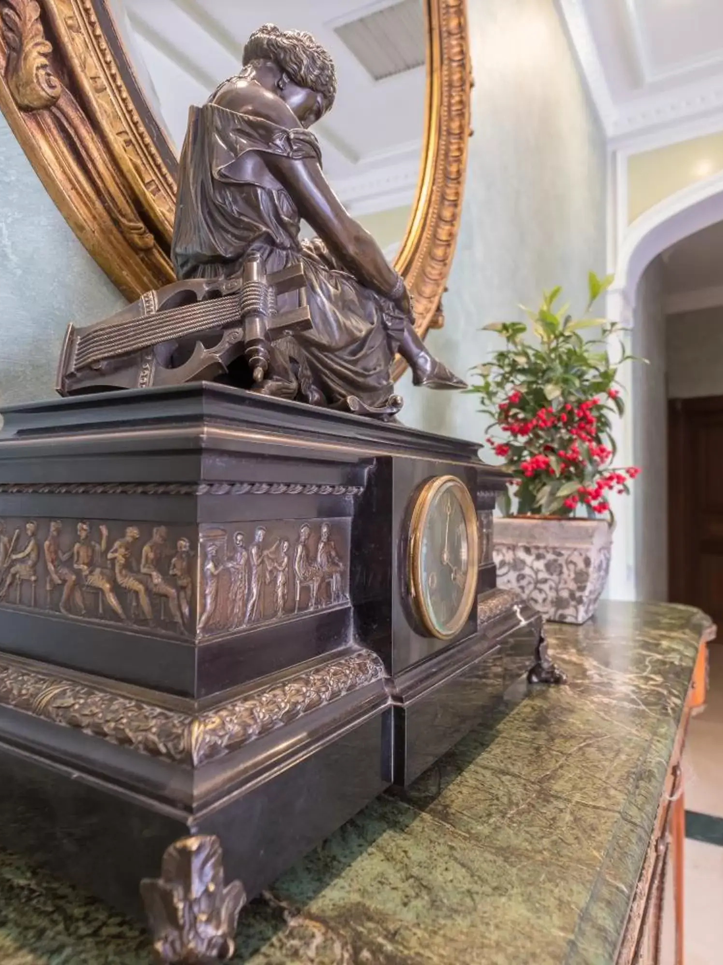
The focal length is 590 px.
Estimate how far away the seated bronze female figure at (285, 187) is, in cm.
54.7
